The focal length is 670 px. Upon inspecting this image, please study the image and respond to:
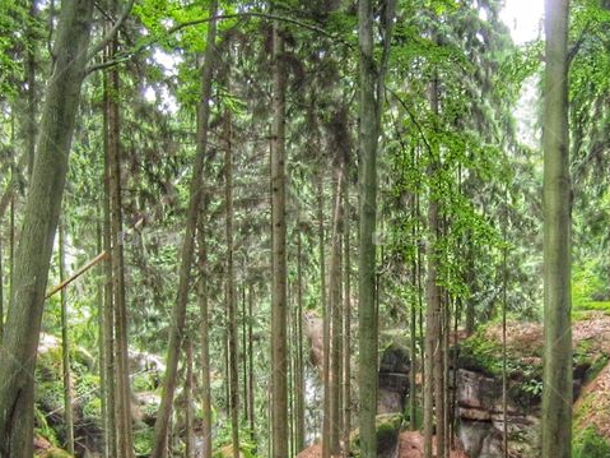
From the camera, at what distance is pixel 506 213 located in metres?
16.0

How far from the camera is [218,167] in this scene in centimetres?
1437

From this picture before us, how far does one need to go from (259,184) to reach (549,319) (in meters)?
9.15

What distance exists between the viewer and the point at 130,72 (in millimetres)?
11394

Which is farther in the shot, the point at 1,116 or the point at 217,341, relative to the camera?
the point at 217,341

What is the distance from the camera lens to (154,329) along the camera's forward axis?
63.0 feet

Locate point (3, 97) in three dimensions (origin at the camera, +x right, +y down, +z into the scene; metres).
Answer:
(-5.31, -2.28, 12.89)

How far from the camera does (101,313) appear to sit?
15594 mm

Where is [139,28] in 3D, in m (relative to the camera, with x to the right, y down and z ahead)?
(-2.74, -3.34, 12.08)

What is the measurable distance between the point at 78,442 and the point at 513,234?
45.2 ft

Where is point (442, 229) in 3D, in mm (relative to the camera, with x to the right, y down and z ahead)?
(2896, 11, 13804)

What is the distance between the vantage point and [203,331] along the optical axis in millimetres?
13983

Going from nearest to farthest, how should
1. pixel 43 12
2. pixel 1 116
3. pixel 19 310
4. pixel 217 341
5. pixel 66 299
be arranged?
pixel 19 310 → pixel 43 12 → pixel 1 116 → pixel 66 299 → pixel 217 341

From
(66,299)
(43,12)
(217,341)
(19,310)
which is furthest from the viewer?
(217,341)

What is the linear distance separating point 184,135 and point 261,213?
308 cm

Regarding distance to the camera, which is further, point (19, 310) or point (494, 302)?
point (494, 302)

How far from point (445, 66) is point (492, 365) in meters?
13.0

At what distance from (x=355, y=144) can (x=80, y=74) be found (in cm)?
469

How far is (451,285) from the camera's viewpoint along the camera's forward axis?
7.81 meters

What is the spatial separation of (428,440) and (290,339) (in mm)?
10082

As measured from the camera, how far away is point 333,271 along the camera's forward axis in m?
15.0

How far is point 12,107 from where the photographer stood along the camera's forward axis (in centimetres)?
1406
